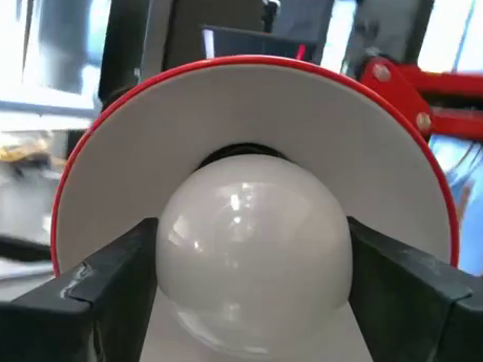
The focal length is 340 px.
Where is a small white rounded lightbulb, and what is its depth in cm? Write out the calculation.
Pixel: (254, 240)
Edges: (156, 256), (351, 256)
Span in pixels = 351 - 156 = 195 px
Actual span ≈ 5.2 cm
Distance = focal length * actual span / span in pixels = 340 * 5.2 / 195 = 9.1 cm
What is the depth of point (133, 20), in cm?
311.1
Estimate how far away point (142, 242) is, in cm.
8.5
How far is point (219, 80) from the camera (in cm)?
10.9
